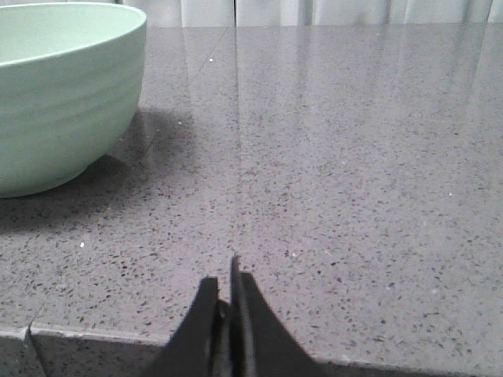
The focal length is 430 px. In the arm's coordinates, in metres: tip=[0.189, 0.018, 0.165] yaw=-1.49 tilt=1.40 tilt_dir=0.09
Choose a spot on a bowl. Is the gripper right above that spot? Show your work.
Bowl: at (30, 105)
Where the gripper would land: below the picture
Gap right in the picture ≈ -0.094 m
Gap up in the picture ≈ 0.119 m
Picture right, in the arm's axes = (cos(yaw), sin(yaw)) = (cos(-1.49), sin(-1.49)) = (0.081, -0.997)
Picture up, in the arm's axes = (-sin(yaw), cos(yaw)) = (0.997, 0.081)
Move = gap right × picture right + gap up × picture up = -0.094 × (0.081, -0.997) + 0.119 × (0.997, 0.081) = (0.111, 0.103) m
Goal = tip + move = (0.189, 0.018) + (0.111, 0.103) = (0.300, 0.121) m
Distance to move = √(0.111² + 0.103²) = 0.151 m
Lined up (within 0.02 m)? 0.151 ≥ 0.02, so no
